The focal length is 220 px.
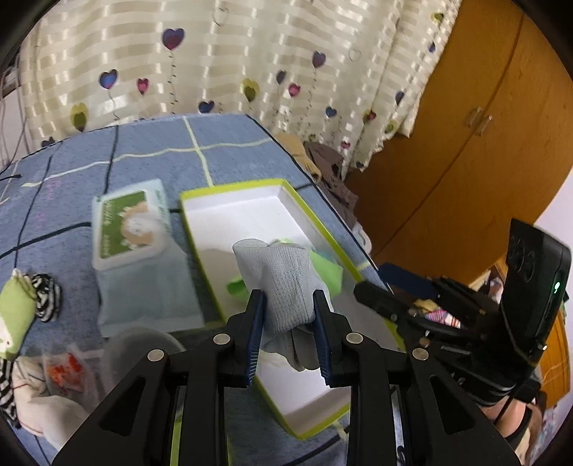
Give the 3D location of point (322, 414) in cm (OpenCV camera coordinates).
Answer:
(3.5, 16.1, 15.5)

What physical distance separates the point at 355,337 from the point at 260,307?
46mm

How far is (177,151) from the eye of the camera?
34.0 centimetres

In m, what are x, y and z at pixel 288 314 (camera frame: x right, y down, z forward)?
(0.002, 0.035, 0.099)

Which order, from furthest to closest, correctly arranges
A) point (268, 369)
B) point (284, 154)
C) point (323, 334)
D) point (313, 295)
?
point (284, 154) > point (268, 369) > point (313, 295) > point (323, 334)

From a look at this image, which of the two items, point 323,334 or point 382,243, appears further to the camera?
point 382,243

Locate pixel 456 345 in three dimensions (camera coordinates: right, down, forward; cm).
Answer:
(10.0, 6.1, 8.9)

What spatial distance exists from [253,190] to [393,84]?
738 mm

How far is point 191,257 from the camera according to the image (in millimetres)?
225

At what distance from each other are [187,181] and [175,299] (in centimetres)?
20.5

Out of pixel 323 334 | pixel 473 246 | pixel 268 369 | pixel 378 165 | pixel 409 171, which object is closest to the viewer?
pixel 323 334

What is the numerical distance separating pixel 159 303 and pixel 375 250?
108.0 cm

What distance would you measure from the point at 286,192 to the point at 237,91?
17.19 inches

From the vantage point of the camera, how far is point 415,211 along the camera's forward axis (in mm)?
827

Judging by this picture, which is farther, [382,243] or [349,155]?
[382,243]

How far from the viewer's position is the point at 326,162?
834 mm

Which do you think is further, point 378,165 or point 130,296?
point 378,165

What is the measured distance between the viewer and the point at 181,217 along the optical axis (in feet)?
0.83

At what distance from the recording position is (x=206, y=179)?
31.1 cm

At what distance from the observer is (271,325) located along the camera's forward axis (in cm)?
10.4

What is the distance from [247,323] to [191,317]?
0.10m

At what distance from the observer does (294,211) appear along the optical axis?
0.31 metres

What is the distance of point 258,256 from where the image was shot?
0.13m
